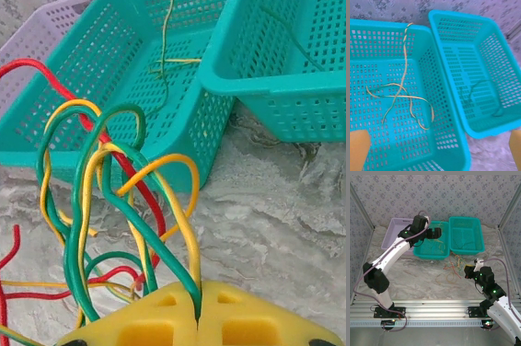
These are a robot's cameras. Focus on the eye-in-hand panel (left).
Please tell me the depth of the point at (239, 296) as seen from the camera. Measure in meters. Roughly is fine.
0.08
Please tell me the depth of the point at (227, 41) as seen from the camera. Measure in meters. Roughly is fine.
0.29
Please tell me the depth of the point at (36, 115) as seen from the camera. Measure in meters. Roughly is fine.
0.44
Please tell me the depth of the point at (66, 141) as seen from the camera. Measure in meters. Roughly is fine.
0.46
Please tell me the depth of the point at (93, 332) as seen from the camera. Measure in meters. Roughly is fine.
0.07
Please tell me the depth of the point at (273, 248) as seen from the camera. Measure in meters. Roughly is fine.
0.28
